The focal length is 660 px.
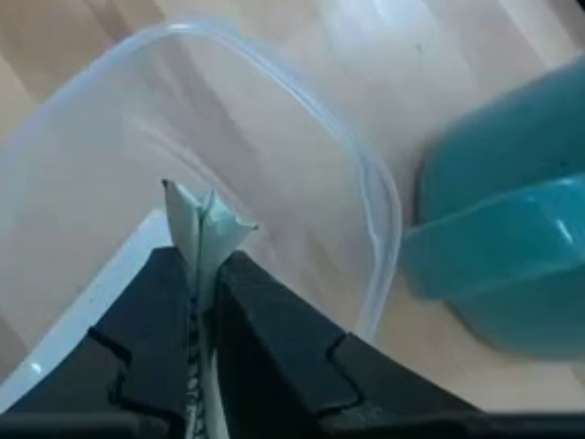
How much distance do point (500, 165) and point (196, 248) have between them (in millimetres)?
145

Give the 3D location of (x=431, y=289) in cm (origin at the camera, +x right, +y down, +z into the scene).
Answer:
(4.0, 2.0, 21.2)

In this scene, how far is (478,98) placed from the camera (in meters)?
0.295

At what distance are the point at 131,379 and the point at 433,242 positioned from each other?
147 mm

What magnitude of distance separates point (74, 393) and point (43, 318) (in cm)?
12.1

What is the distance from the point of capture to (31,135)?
0.603 feet

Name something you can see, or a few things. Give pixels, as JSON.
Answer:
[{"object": "clear tub", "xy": [112, 251]}]

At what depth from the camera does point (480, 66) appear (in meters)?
0.301

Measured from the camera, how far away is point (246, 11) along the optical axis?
0.240 m

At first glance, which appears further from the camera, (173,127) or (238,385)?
(173,127)

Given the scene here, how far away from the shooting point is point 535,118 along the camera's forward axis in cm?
22.1

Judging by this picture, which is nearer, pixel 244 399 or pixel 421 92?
pixel 244 399

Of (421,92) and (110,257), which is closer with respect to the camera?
(110,257)

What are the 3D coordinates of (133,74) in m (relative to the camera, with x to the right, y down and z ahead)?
(-0.051, -0.047, 0.208)

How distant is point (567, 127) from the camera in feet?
0.679

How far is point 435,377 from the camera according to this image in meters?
0.245

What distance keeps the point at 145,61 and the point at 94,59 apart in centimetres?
1.7

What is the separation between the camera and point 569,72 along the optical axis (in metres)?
0.225
